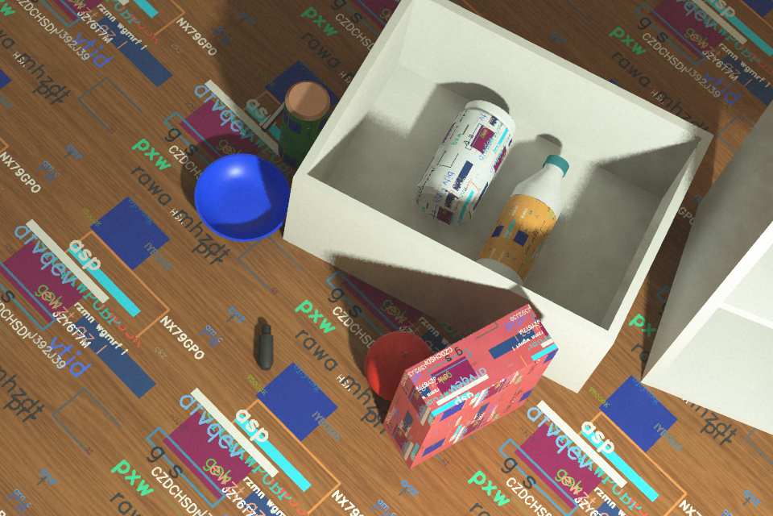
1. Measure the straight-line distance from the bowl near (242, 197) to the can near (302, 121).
Straight line: 0.14 metres.
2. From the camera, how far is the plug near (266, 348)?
It's roughly 1.90 metres from the lens.
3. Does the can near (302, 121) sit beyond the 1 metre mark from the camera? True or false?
true
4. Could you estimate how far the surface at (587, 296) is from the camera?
Depth: 2.00 metres.
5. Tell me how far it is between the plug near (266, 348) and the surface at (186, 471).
approx 0.17 metres
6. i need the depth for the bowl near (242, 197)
1.99 metres, roughly.
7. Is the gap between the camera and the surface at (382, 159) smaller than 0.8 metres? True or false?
false
